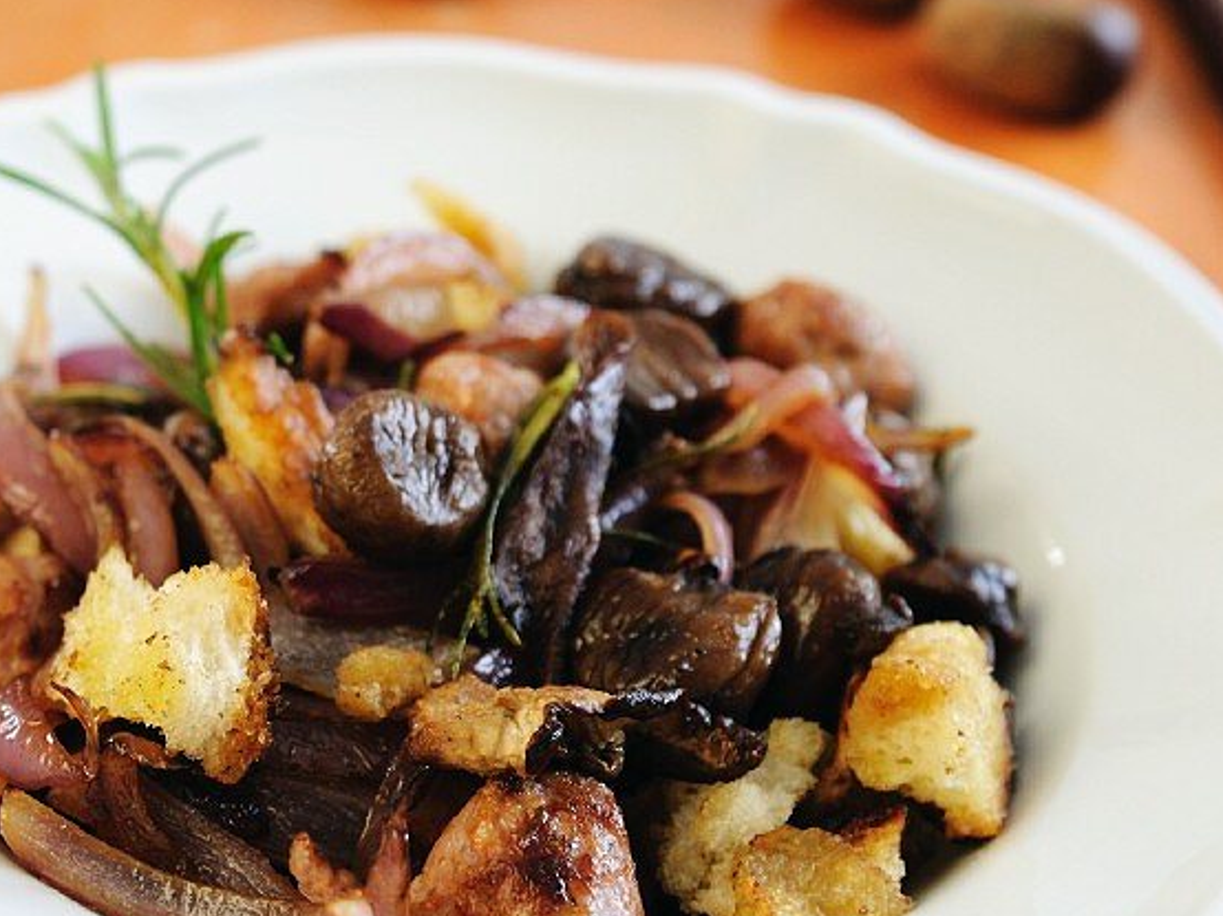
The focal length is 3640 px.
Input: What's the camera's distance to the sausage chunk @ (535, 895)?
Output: 46.9 cm
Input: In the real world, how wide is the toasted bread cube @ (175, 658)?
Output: 3.1 cm
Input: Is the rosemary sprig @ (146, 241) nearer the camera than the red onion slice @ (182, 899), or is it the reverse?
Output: the red onion slice
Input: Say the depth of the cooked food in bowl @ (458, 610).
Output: 51.9 cm
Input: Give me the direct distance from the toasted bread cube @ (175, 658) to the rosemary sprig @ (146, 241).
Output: 10.3 cm
